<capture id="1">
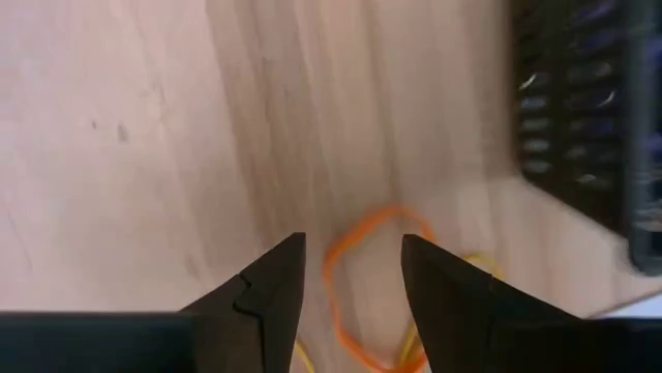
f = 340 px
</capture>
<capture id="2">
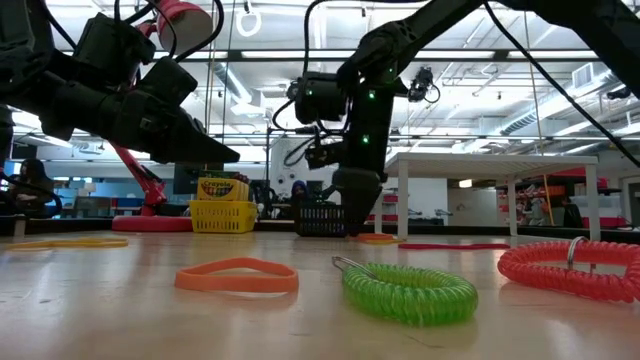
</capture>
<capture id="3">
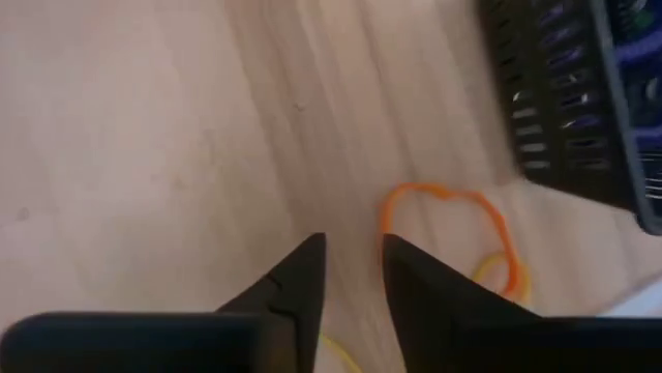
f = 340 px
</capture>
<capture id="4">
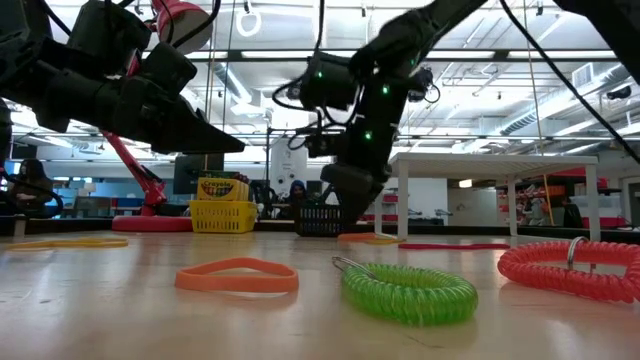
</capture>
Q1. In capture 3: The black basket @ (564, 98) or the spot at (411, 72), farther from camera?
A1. Looks like the spot at (411, 72).

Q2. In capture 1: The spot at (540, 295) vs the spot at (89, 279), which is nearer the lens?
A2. The spot at (89, 279).

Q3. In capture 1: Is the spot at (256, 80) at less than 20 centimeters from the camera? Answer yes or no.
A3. yes

